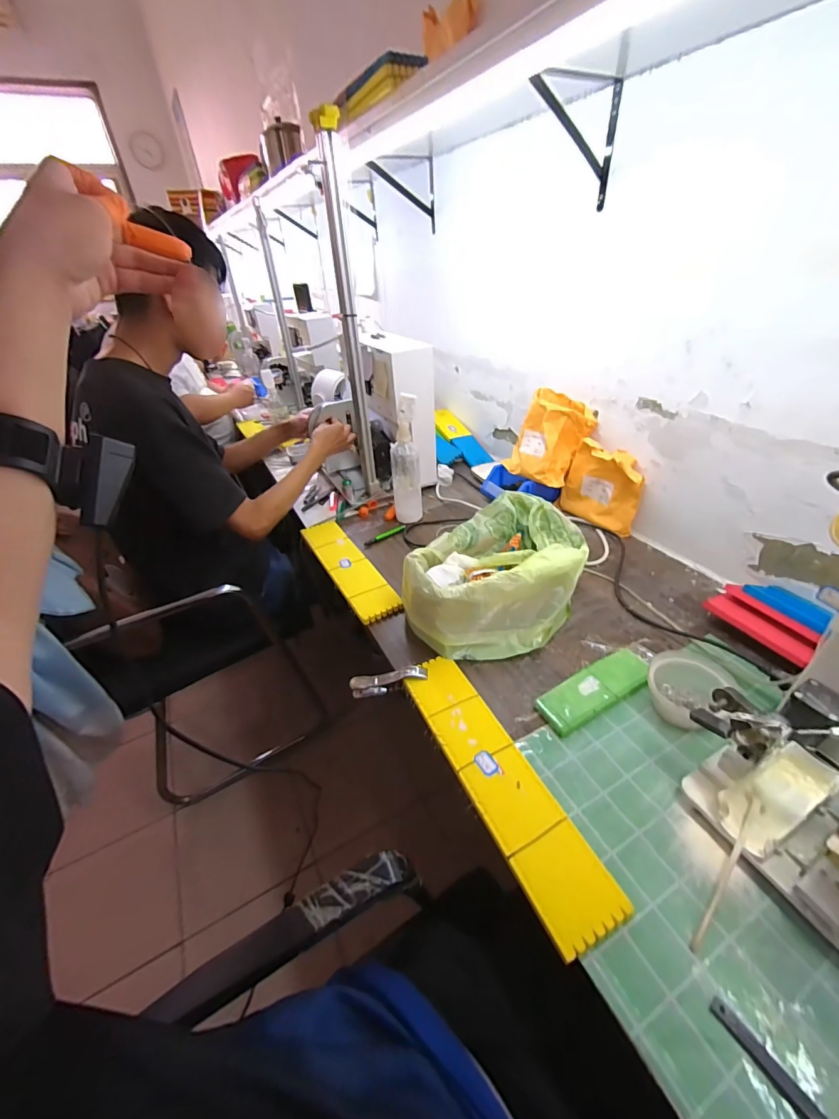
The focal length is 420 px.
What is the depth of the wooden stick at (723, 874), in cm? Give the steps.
Edges: (755, 799), (694, 953)
Actual size ≈ 15.8 cm
Size in pixels = sqrt((755 - 694)^2 + (953 - 799)^2) = 166 px
Depth = focal length * actual size / size in pixels = 420 * 15.8 / 166 = 40.0 cm
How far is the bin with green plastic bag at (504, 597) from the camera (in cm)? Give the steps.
Edges: (404, 558), (588, 558)
Actual size ≈ 30.9 cm
Size in pixels = 588 - 404 = 184 px
Depth = focal length * actual size / size in pixels = 420 * 30.9 / 184 = 70.5 cm
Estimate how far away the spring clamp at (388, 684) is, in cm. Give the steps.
Edges: (350, 689), (427, 674)
Actual size ≈ 11.8 cm
Size in pixels = sqrt((427 - 350)^2 + (689 - 674)^2) = 78 px
Depth = focal length * actual size / size in pixels = 420 * 11.8 / 78 = 63.5 cm
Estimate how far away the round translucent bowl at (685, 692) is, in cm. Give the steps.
Edges: (648, 687), (736, 687)
Actual size ≈ 11.5 cm
Size in pixels = 736 - 648 = 88 px
Depth = focal length * actual size / size in pixels = 420 * 11.5 / 88 = 54.9 cm
